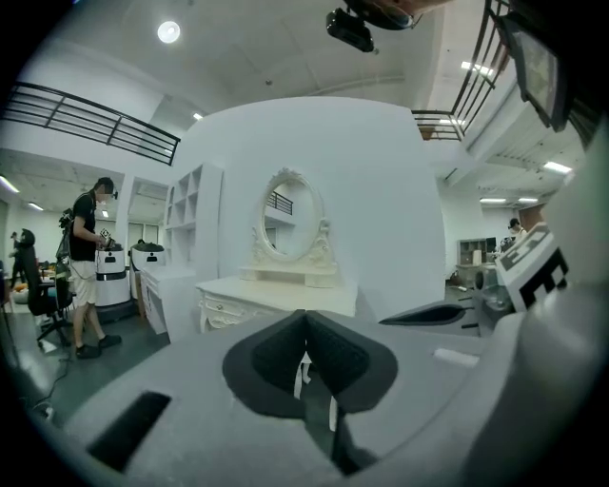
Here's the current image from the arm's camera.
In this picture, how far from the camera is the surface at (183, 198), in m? 1.330m.
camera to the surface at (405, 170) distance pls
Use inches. 29.7in.
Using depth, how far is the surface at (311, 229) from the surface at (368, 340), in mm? 897mm.
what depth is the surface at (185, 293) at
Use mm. 1022mm.
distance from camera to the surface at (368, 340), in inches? 2.4in.
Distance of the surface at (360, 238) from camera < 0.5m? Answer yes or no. No.
